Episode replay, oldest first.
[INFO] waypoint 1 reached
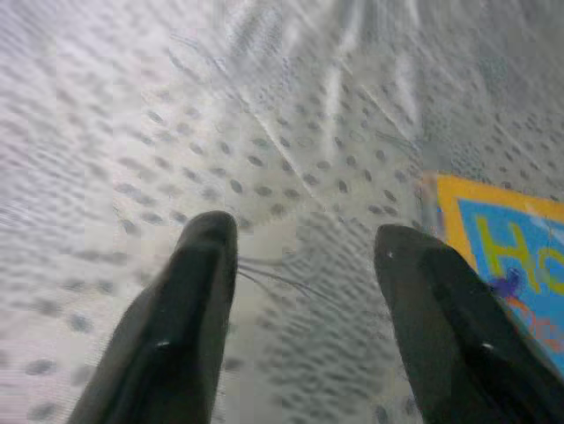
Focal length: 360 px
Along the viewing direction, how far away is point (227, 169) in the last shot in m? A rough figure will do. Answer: about 0.20 metres
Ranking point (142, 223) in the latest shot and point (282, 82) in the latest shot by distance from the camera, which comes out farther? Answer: point (282, 82) in the latest shot
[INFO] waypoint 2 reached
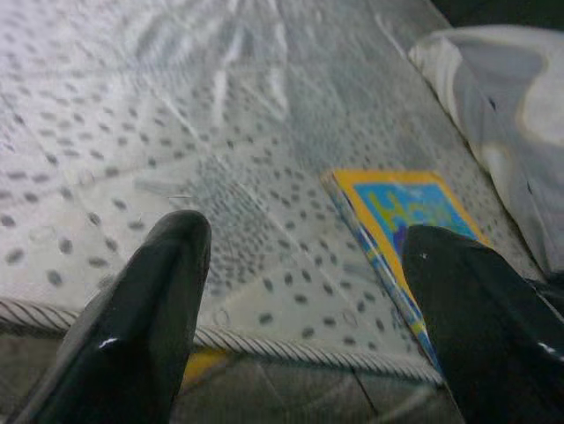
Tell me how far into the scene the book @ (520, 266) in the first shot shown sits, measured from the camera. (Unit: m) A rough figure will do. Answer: about 0.21 metres
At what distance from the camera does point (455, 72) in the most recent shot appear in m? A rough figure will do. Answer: about 0.58 metres
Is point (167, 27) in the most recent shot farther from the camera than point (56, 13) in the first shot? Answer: yes
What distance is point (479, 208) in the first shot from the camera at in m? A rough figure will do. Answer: about 0.23 metres
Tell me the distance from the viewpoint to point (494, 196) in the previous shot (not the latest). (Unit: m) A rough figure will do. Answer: about 0.24 metres
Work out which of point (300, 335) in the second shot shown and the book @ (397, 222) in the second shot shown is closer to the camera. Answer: point (300, 335) in the second shot shown
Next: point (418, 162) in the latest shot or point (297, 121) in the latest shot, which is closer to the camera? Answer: point (297, 121) in the latest shot
